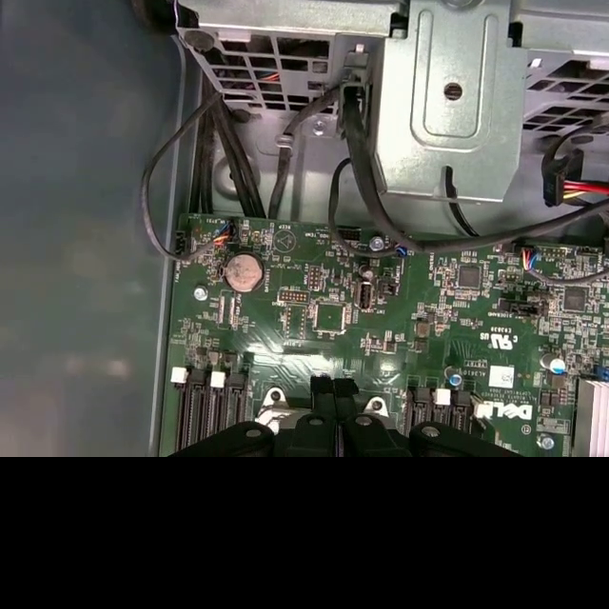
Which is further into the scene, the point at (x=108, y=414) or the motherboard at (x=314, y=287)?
motherboard at (x=314, y=287)
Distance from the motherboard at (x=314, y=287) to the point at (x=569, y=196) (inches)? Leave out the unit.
5.1
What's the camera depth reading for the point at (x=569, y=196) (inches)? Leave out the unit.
6.8
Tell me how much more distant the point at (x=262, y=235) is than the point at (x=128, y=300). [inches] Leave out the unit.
1.6
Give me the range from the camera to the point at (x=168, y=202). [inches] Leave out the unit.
7.9
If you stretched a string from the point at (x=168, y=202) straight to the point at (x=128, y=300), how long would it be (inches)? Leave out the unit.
2.3
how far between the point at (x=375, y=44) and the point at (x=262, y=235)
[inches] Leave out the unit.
4.5
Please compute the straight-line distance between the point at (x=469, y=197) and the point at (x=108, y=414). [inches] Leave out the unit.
6.6
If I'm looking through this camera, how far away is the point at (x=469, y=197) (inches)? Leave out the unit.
4.9
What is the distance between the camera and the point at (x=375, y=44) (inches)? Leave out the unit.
5.2
